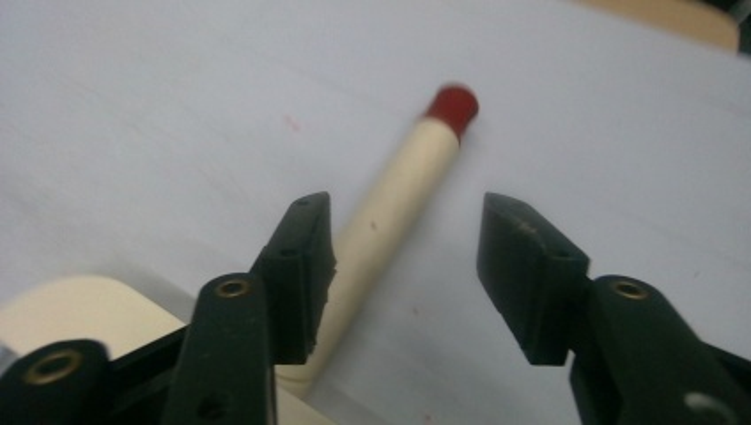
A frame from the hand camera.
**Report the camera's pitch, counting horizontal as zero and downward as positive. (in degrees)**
60°

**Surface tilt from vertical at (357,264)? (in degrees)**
85°

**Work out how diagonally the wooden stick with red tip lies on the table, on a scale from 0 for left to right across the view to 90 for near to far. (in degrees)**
59°

